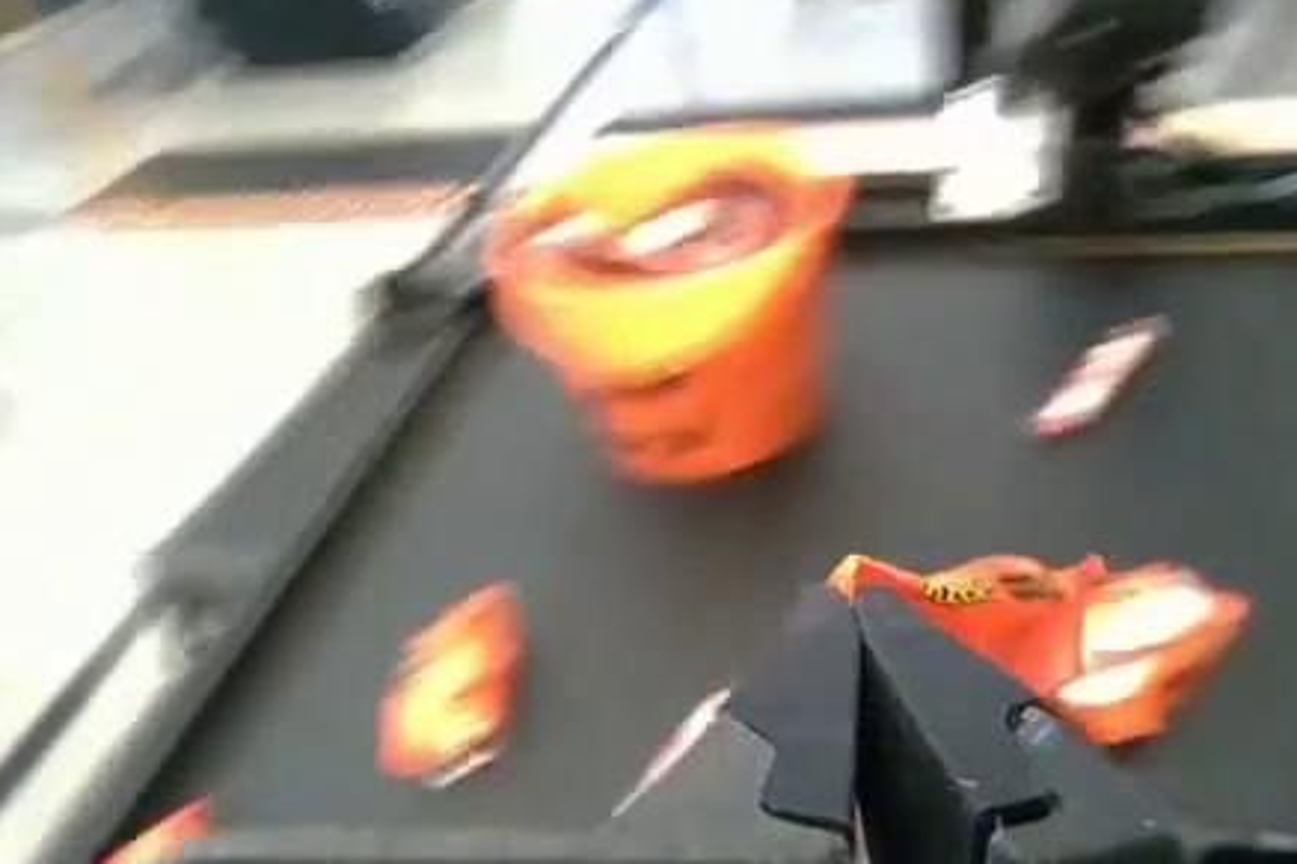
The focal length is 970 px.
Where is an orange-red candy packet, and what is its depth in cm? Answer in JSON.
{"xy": [452, 684], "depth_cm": 36.8}
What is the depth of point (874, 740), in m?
0.088
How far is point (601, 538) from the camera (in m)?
0.442
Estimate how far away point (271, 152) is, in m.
3.260
